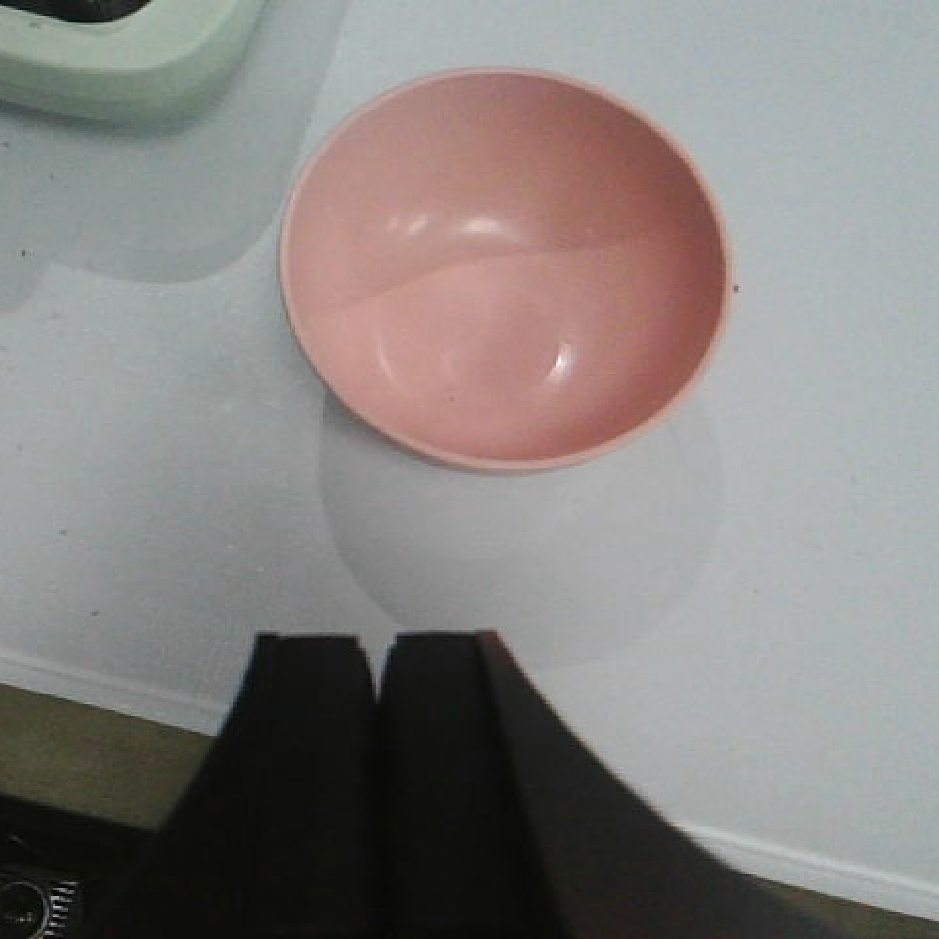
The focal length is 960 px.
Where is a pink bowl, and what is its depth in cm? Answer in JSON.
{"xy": [503, 249], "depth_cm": 34.8}
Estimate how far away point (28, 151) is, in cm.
36.7
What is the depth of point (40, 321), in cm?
34.6
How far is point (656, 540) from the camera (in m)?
0.325
